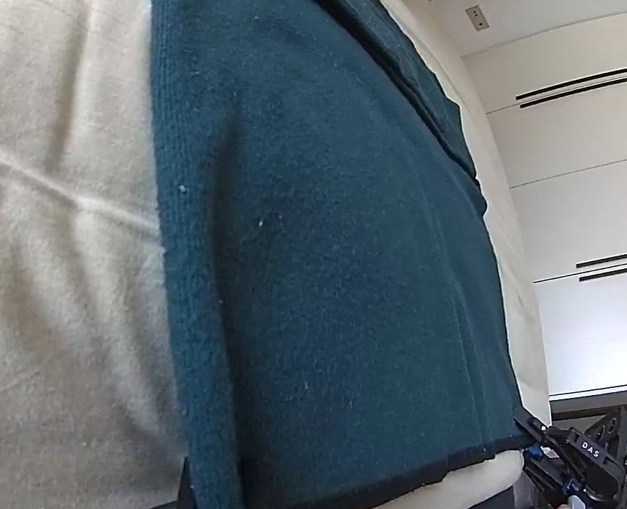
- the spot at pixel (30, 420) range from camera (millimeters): 68
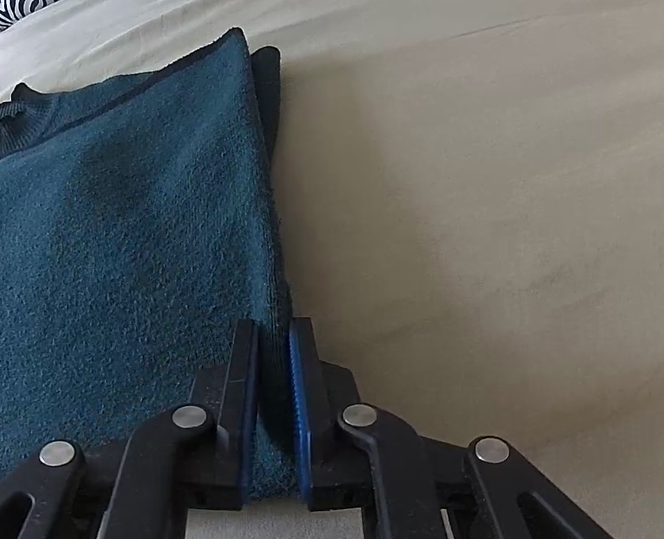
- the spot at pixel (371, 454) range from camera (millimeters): 74
